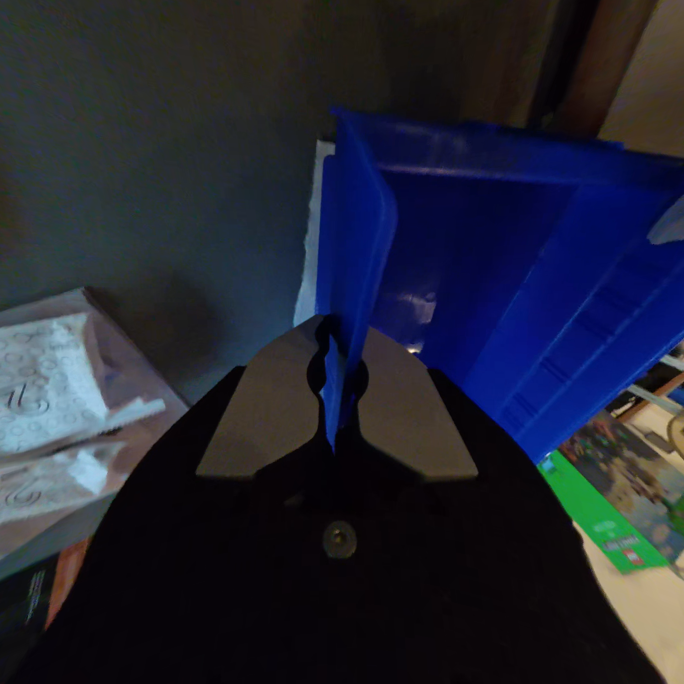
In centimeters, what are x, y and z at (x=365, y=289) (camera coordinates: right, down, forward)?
(0.7, -1.5, 8.0)

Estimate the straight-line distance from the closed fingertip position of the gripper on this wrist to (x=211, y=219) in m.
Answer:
0.09

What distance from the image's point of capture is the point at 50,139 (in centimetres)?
11.5

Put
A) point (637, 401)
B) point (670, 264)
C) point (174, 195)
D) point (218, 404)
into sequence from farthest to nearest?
point (637, 401) > point (670, 264) > point (174, 195) > point (218, 404)

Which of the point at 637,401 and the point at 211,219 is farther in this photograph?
the point at 637,401

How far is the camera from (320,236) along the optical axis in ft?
0.53

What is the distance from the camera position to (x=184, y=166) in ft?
0.46

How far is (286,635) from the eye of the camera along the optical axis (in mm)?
40

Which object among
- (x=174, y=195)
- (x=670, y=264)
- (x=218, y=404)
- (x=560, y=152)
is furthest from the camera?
(x=670, y=264)

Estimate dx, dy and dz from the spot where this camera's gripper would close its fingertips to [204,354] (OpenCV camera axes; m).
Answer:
(-0.098, 0.019, 0.065)

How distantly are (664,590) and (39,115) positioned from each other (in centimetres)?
521.9

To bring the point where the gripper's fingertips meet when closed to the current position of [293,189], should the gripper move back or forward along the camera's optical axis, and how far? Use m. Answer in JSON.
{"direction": "forward", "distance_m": 0.023}

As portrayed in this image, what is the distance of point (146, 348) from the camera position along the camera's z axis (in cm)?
18.6

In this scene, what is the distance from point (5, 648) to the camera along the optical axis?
8.73 inches

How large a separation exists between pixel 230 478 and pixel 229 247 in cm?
14.5

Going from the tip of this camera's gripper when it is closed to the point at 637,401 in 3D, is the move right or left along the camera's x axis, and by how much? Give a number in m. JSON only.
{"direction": "right", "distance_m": 2.117}

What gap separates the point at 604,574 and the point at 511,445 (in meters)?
5.27

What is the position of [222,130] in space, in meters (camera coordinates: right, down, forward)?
(-0.057, -0.101, 0.137)

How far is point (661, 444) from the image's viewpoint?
250.0cm

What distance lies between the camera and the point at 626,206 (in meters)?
0.17

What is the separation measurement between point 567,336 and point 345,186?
0.22m

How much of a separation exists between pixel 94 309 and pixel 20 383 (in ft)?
0.17

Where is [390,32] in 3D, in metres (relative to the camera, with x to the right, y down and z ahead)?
(0.024, -0.154, 0.143)

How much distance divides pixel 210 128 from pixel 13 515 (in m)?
0.28

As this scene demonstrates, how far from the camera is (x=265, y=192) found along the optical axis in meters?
0.16

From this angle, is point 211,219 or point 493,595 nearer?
point 493,595

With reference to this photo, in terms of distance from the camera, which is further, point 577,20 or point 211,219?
point 577,20
